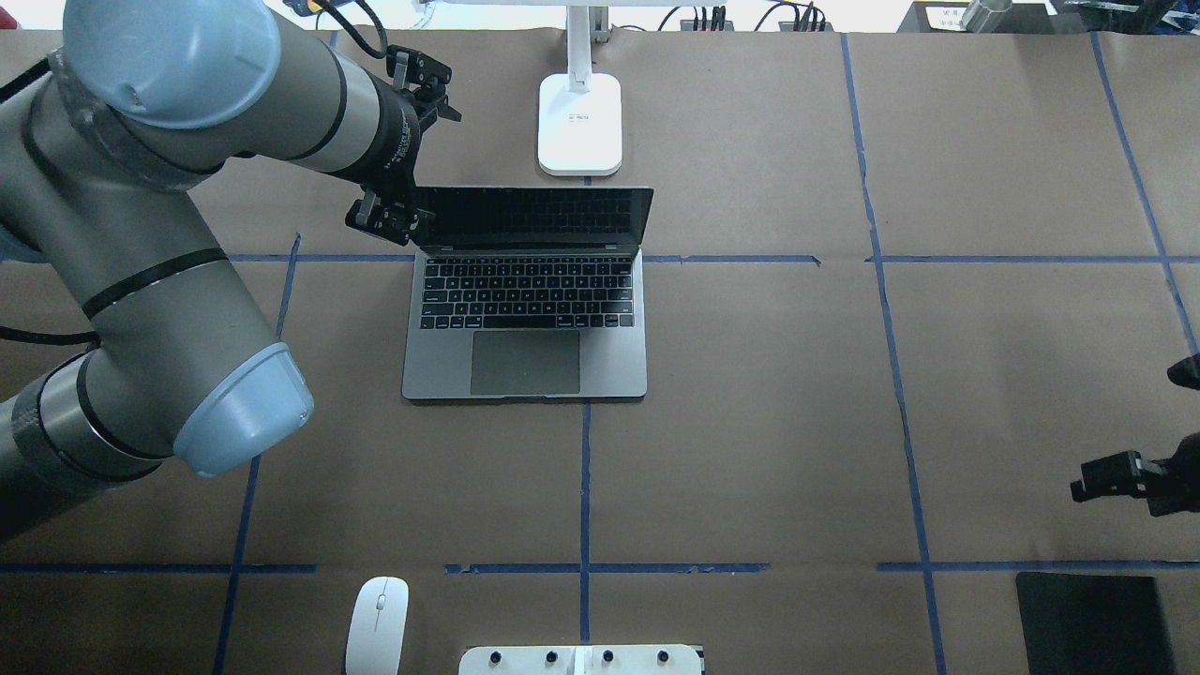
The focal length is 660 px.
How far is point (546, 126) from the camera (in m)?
0.951
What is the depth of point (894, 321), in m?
0.866
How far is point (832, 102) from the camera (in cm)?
99.1
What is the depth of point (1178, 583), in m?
0.759
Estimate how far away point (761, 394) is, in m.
0.830
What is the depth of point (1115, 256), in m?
0.902
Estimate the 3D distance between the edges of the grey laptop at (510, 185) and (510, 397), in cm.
29.5
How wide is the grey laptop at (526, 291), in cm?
31.0
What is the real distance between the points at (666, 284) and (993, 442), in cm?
45.4
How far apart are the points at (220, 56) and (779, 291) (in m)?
0.725
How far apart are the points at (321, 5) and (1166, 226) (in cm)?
139.9
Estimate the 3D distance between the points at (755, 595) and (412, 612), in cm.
38.8
